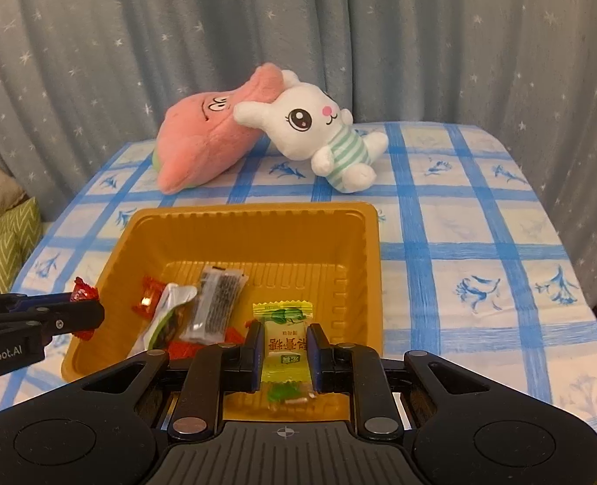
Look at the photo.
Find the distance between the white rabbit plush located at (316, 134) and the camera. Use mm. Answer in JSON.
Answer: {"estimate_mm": 372}
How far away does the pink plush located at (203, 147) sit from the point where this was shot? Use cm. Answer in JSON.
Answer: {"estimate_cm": 40.8}
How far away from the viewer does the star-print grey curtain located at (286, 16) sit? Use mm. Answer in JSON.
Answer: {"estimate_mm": 445}
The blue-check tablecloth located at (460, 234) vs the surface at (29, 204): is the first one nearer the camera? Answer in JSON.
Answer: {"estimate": true}
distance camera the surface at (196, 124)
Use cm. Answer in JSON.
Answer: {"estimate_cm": 41.1}
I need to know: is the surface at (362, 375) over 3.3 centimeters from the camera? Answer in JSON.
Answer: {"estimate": true}
